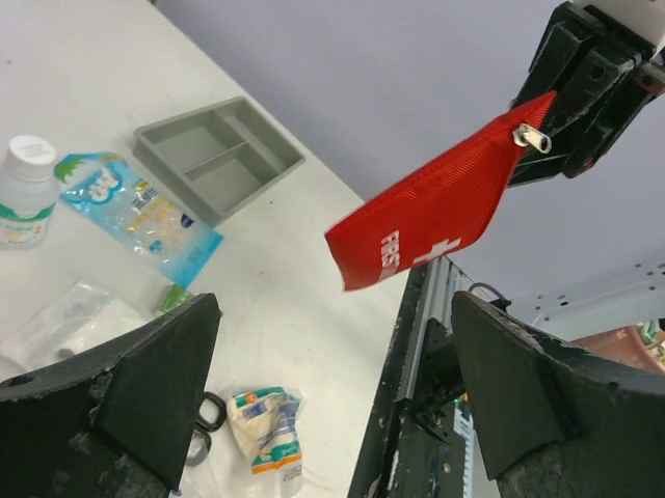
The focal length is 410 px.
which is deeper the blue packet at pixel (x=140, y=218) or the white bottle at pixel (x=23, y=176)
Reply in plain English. Of the pair the blue packet at pixel (x=140, y=218) and the white bottle at pixel (x=23, y=176), the one farther out is the blue packet.
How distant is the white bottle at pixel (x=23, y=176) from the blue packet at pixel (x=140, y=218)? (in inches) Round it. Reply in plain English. As the crow flies, the blue packet at pixel (x=140, y=218) to the white bottle at pixel (x=23, y=176) is 5 inches.
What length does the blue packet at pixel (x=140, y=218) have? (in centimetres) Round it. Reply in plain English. Along its longest axis, the blue packet at pixel (x=140, y=218) measures 17 centimetres.
